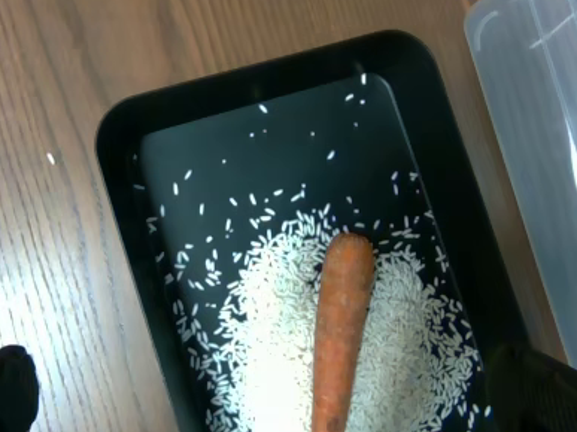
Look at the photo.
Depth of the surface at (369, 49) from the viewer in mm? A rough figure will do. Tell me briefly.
276mm or so.
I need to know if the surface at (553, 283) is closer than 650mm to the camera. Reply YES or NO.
YES
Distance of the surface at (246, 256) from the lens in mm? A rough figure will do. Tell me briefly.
Roughly 278mm from the viewpoint.
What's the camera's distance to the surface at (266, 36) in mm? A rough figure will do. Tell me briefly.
Looks like 290mm.
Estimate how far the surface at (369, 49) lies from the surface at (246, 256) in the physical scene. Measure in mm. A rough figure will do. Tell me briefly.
About 137mm, straight-line.
